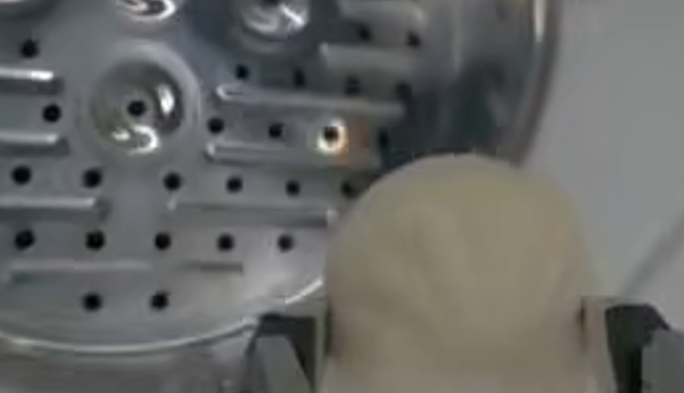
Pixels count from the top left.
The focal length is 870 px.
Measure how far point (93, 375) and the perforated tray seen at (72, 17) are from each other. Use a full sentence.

The distance from point (93, 375) to the perforated tray seen at (72, 17) is 13.1 centimeters.

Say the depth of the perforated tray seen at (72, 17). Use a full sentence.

Measured from the camera, the perforated tray seen at (72, 17) is 33.0 centimeters away.

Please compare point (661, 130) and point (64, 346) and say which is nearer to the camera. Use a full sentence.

In this photo, of point (661, 130) and point (64, 346), the one closer to the camera is point (64, 346).

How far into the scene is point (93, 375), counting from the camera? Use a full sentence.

From the lens, point (93, 375) is about 30.0 centimeters away.

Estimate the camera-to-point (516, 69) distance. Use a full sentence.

Relative to the camera, point (516, 69) sits at a depth of 33.8 centimeters.

